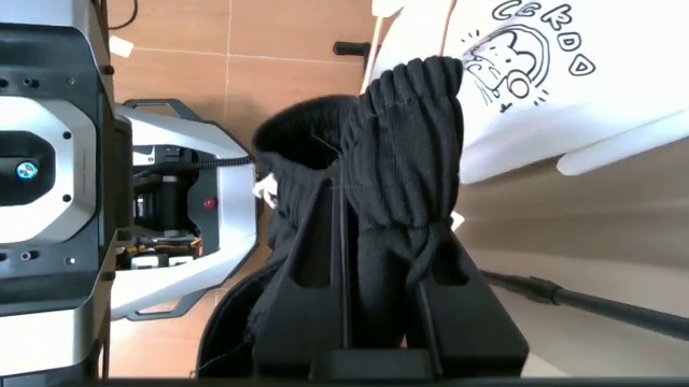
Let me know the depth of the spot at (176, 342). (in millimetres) 1159 mm
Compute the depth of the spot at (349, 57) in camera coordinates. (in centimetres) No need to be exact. 128 cm
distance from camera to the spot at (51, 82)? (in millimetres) 340 mm
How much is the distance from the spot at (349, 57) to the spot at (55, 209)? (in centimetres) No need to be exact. 113 cm
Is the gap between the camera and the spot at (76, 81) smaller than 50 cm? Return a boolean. true
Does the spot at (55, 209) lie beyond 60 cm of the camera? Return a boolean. false
